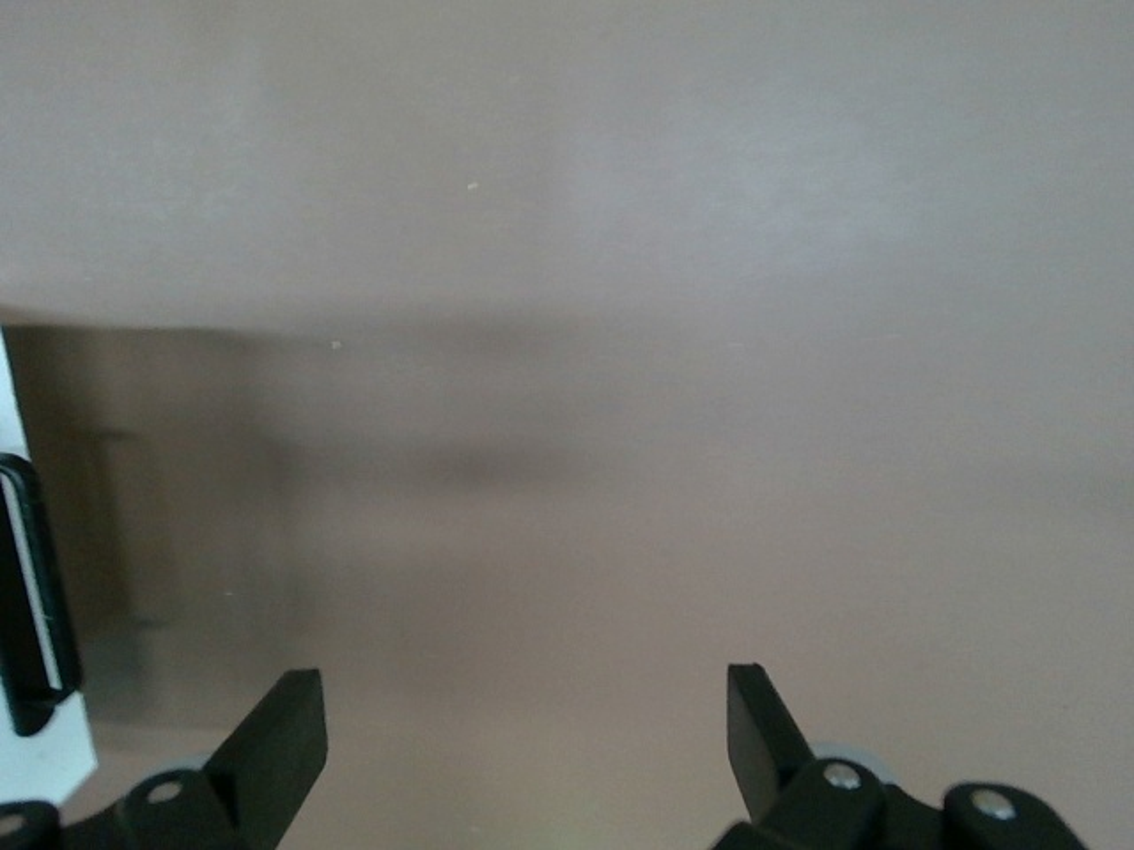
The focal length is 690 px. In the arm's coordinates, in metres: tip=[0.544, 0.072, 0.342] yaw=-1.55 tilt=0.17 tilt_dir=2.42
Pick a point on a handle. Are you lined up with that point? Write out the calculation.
Handle: at (27, 592)
Where the gripper would land: (606, 395)
Offset right in the image: about -0.338 m
Offset up in the image: about -0.093 m
Image right, in the arm's axes = (cos(yaw), sin(yaw)) = (cos(-1.55), sin(-1.55)) = (0.021, -1.000)
Image up, in the arm's axes = (-sin(yaw), cos(yaw)) = (1.000, 0.021)
Move = offset right * image right + offset up * image up = -0.338 * (0.021, -1.000) + (-0.093) * (1.000, 0.021) = (-0.100, 0.336) m
New position = tip + move = (0.544, 0.072) + (-0.100, 0.336) = (0.444, 0.408) m
Length of the move = sqrt((-0.100)^2 + 0.336^2) = 0.351 m
Lined up (within 0.02 m)? 0.351 >= 0.02, so no
